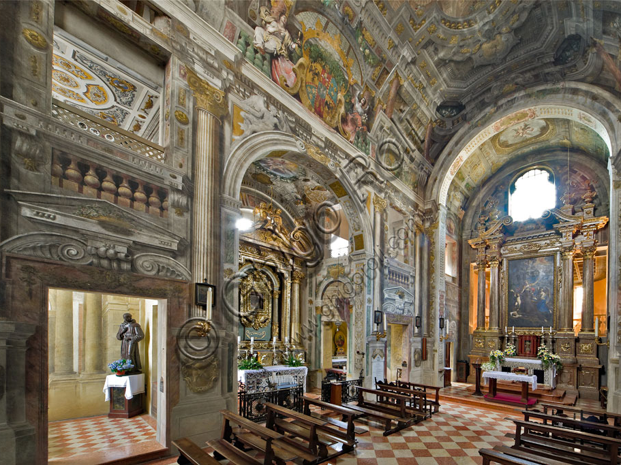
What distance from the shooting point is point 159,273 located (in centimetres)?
539

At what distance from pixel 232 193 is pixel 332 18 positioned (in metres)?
5.73

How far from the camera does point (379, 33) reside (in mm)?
10203

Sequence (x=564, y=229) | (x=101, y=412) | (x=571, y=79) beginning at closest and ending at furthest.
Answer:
(x=101, y=412), (x=571, y=79), (x=564, y=229)

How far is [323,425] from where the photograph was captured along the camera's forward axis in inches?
218

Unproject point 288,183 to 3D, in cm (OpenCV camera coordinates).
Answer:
(-84, -179, 1281)

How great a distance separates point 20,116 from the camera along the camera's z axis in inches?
162

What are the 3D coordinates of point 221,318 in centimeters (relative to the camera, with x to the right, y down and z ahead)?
(-161, 155, 628)

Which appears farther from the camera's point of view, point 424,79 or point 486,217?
point 486,217

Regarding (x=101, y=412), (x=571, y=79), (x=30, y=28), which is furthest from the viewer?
(x=571, y=79)

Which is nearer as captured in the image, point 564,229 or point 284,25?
point 284,25

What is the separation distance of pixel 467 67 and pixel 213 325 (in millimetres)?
12229

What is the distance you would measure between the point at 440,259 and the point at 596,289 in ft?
20.9

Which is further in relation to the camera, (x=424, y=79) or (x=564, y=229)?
(x=564, y=229)

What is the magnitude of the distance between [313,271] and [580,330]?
10.6 m

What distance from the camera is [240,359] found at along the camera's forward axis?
10474 mm

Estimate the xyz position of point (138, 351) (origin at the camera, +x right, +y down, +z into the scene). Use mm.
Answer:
(-4029, 2792, 8104)

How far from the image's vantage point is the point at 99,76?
20.8ft

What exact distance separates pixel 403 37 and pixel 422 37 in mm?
693

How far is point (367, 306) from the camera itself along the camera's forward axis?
35.7 ft

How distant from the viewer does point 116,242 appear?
4894 mm

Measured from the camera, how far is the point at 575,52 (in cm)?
1124

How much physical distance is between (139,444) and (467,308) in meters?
15.3
